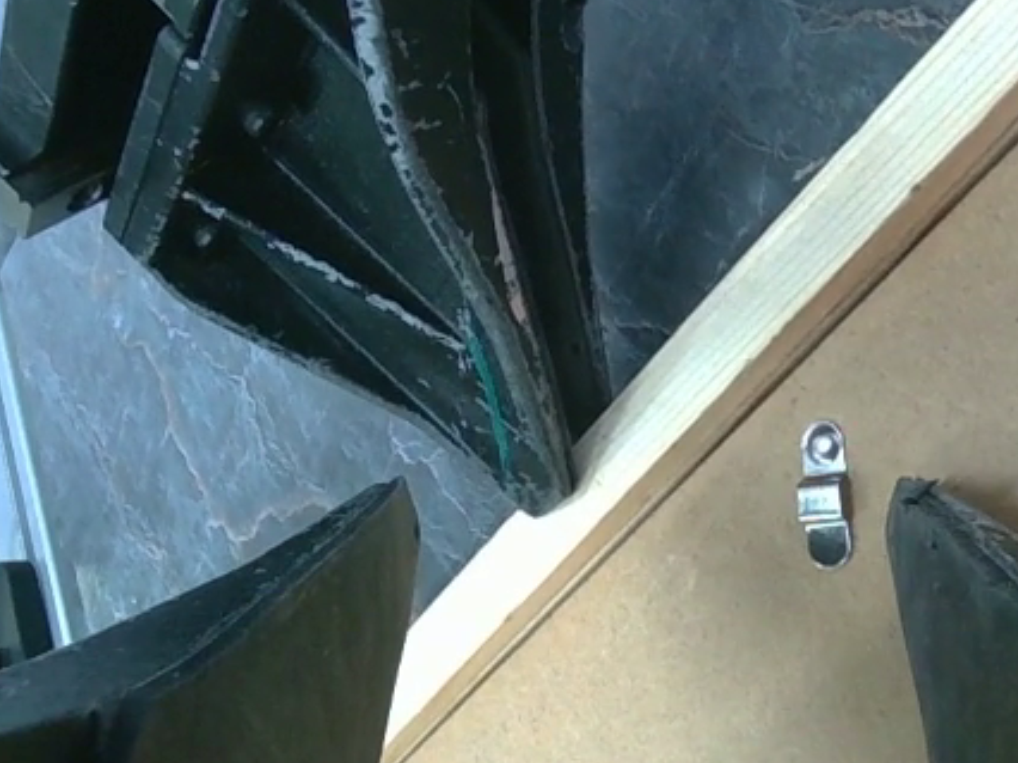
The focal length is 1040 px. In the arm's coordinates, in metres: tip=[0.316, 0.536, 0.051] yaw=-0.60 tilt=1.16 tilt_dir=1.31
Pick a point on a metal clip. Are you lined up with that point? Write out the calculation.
Metal clip: at (825, 460)
Spot straight below the gripper: (753, 509)
Error right in the picture ~ 0.013 m
Error up in the picture ~ 0.008 m
Picture right, in the arm's axes = (cos(yaw), sin(yaw)) = (cos(-0.60), sin(-0.60)) = (0.825, -0.565)
Picture up, in the arm's axes = (-sin(yaw), cos(yaw)) = (0.565, 0.825)
Move = error right * picture right + error up * picture up = 0.013 * (0.825, -0.565) + 0.008 * (0.565, 0.825) = (0.015, -0.001) m
Target = tip + move = (0.316, 0.536) + (0.015, -0.001) = (0.331, 0.535) m
Distance to move = sqrt(0.015**2 + (-0.001)**2) = 0.015 m
Lined up (within 0.02 m)? 0.015 < 0.02, so yes
